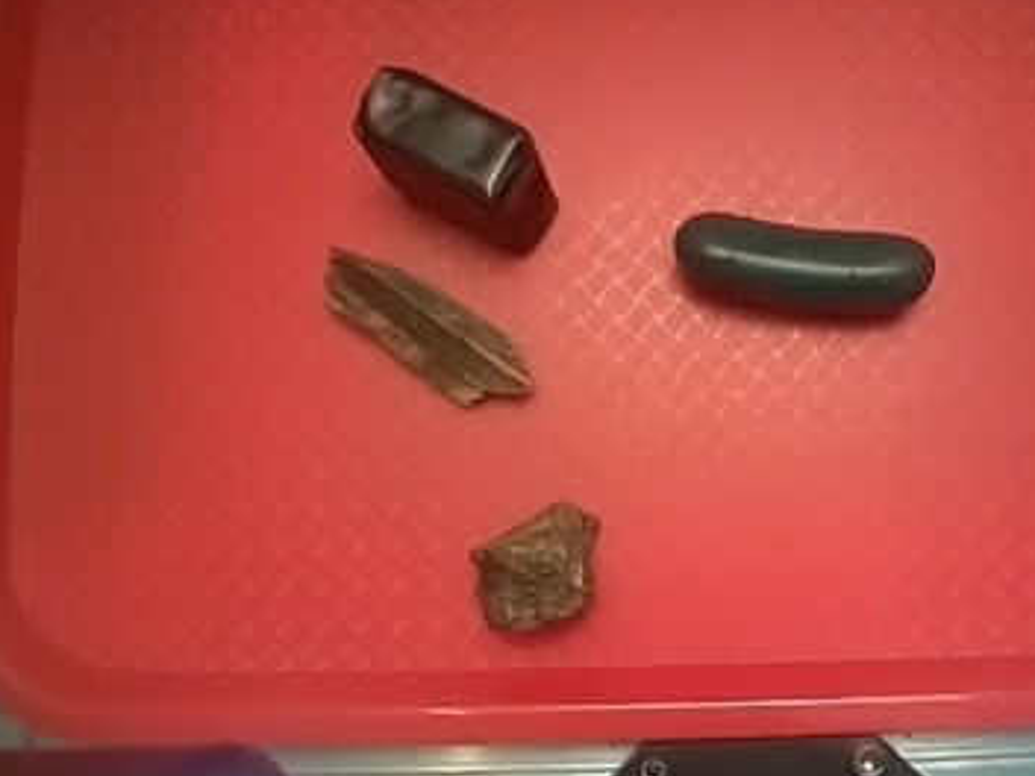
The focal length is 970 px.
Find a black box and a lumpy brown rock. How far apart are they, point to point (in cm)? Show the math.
Black box: pixel (457, 157), depth ≈ 25.9 cm
Lumpy brown rock: pixel (539, 568), depth ≈ 26.9 cm
Gap across the image ≈ 11.3 cm
Depth gap = 26.9 - 25.9 = 1.0 cm
Total distance = sqrt(gap across the image^2 + depth gap^2) = sqrt(11.3^2 + 1.0^2) = 11.3 cm
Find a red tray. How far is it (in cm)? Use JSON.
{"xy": [992, 80], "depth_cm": 29.9}
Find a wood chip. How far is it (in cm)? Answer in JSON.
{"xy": [427, 324], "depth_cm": 28.6}
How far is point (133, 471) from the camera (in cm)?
29.5
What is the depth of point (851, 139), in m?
0.298
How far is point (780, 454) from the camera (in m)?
0.289
